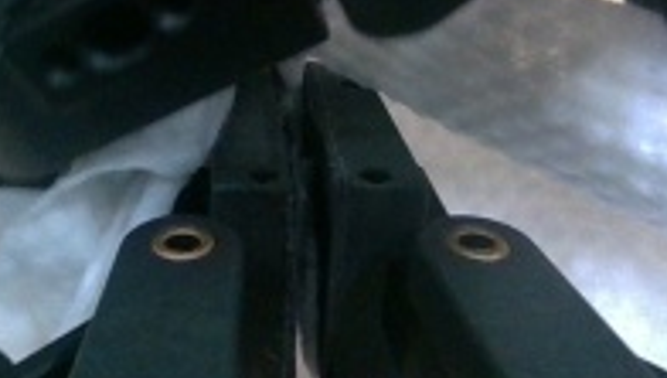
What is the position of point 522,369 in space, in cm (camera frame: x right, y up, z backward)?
(1.6, -1.5, -6.9)

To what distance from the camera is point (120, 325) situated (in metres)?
0.07

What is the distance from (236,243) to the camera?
3.18 inches

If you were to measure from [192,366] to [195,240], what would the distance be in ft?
0.07

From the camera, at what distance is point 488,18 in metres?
0.10

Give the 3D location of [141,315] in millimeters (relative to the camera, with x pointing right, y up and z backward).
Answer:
(-19, -12, -71)

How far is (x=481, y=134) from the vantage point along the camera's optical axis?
0.355 ft

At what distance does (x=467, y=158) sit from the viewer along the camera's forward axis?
4.41 inches

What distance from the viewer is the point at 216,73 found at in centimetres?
5.2

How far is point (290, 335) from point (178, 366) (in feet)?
0.10

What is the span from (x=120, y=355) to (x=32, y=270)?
1.18 inches

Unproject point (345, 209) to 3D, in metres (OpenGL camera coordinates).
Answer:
(0.001, -0.002, -0.088)

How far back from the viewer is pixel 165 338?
6.8 cm

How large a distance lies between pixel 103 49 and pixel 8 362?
0.04 meters

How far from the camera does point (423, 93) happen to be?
0.11 m

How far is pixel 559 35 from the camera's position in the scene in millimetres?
96
